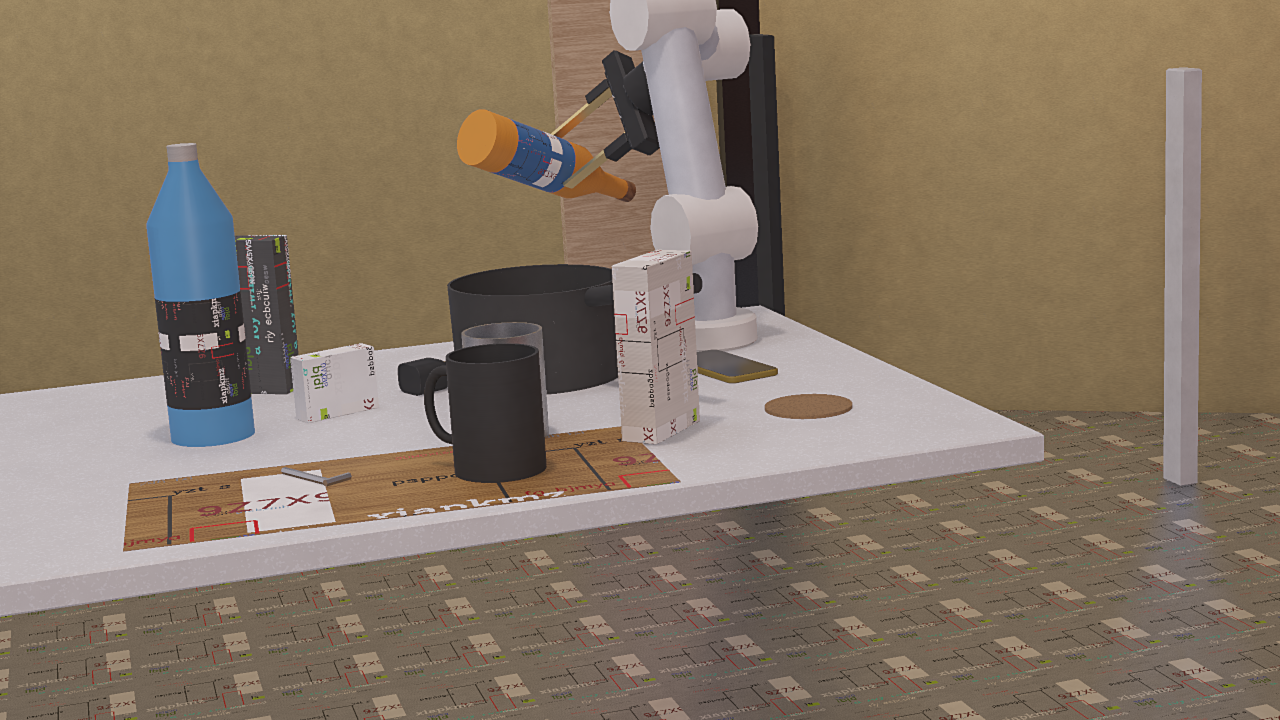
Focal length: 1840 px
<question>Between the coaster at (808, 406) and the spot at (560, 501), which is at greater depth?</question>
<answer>the coaster at (808, 406)</answer>
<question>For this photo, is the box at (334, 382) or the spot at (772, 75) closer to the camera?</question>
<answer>the box at (334, 382)</answer>
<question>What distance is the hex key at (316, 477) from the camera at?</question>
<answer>1.76 m</answer>
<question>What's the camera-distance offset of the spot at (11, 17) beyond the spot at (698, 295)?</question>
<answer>3.46 m</answer>
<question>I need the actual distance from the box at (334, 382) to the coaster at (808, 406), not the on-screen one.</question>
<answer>0.52 m</answer>
